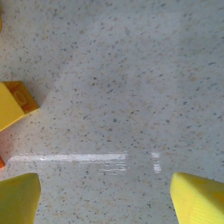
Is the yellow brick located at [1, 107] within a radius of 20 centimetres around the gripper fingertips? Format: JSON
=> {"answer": true}
